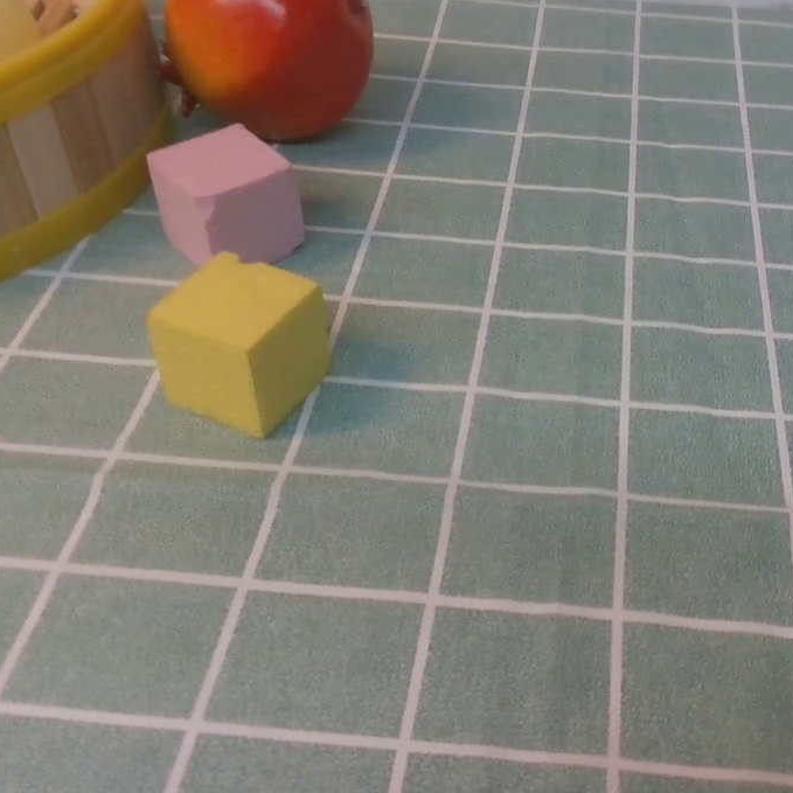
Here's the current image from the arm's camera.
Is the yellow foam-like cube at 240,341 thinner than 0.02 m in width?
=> Nope
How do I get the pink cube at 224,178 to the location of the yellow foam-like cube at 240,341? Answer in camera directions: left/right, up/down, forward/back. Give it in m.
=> Right by 0.022 m; down by 0.056 m; back by 0.058 m
